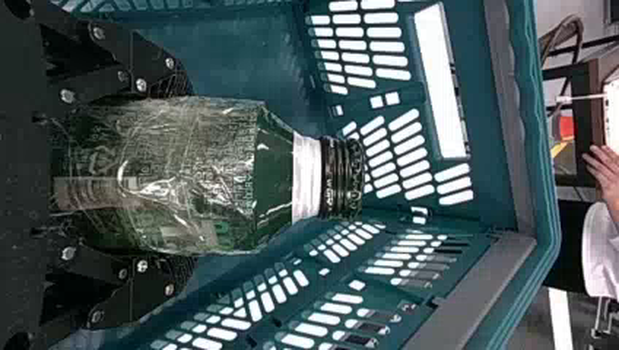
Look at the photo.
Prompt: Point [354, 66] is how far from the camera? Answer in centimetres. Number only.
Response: 35.7

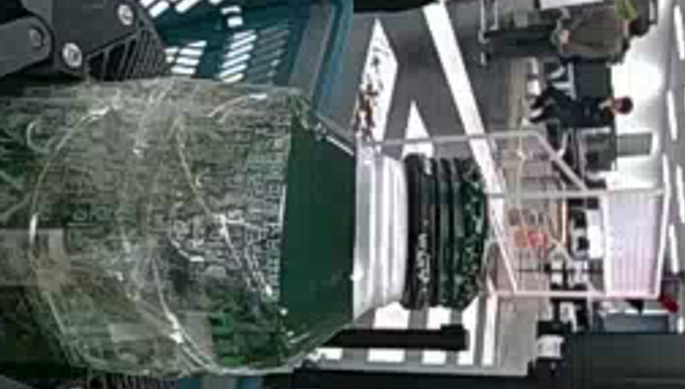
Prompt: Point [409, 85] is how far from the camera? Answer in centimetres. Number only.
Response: 418.9

